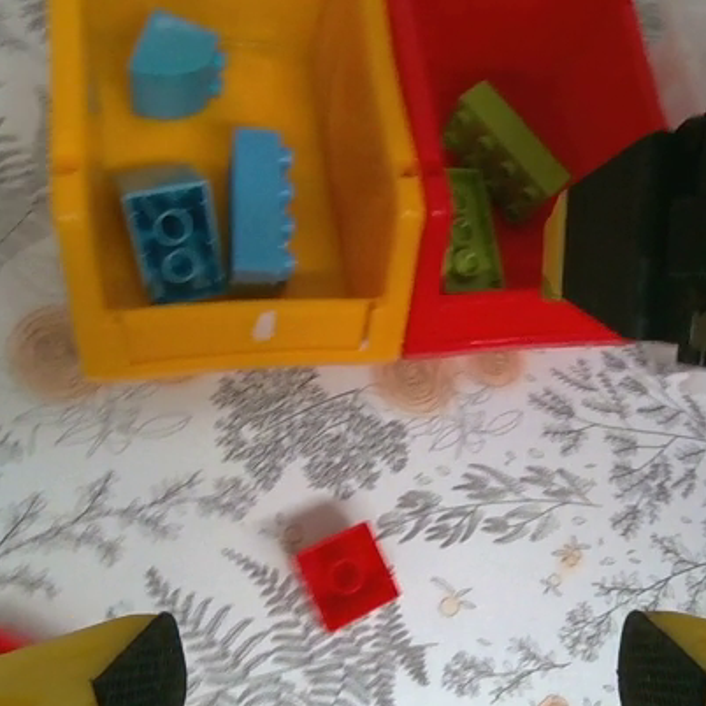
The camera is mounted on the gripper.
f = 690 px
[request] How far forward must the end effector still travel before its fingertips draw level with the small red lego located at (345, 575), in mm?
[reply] Around 134 mm forward.
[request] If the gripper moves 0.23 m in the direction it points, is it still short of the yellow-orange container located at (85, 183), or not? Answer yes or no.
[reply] No
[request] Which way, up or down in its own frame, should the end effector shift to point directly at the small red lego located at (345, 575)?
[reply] It's down in the gripper's frame.
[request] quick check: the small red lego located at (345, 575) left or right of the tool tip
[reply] Left, judging by the image.
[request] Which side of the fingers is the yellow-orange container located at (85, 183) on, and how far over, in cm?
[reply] Just about 9.7 cm left.
